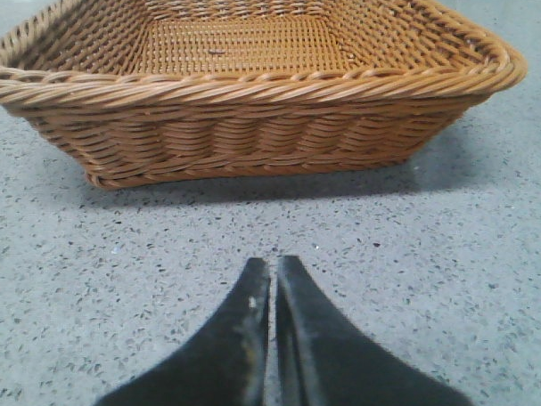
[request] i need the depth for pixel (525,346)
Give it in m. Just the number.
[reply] 0.153
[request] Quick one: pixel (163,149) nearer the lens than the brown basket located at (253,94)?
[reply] no
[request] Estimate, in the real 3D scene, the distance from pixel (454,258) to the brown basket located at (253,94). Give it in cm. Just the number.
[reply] 10.7
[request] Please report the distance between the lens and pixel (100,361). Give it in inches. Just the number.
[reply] 5.8
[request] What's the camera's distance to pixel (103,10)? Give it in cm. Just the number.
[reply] 31.7
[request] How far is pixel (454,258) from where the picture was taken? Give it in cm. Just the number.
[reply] 18.6
